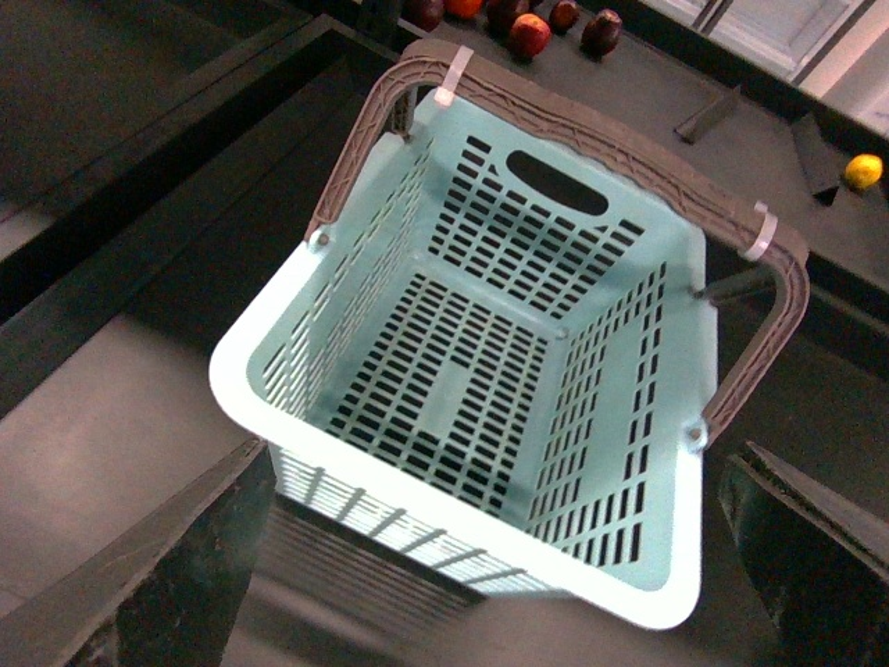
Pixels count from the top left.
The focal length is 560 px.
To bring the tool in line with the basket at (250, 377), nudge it left.
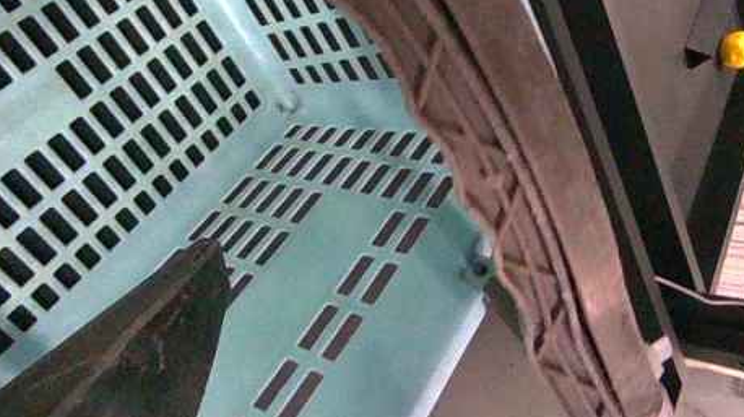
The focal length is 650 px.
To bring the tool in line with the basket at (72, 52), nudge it left.
